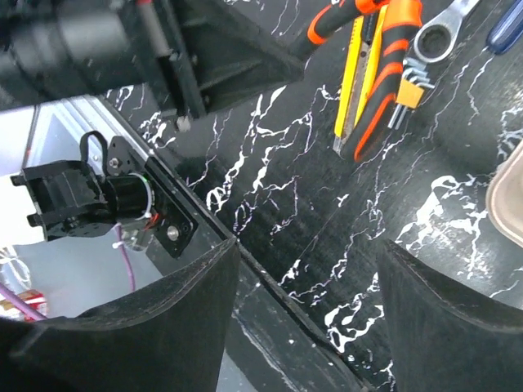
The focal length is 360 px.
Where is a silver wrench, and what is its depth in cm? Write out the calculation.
Location: (440, 30)
Opposite edges: (430, 20), (458, 34)
Span in the image = sqrt((458 - 430)**2 + (34 - 20)**2) = 31 px
Real span ~ 2.5 cm
Distance = focal length * real span / span in the image = 360 * 2.5 / 31 = 29.0 cm
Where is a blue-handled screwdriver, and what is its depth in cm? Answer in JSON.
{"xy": [514, 22], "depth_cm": 25.2}
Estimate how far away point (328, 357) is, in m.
0.389
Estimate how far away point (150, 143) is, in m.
0.485
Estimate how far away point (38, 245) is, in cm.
68.2
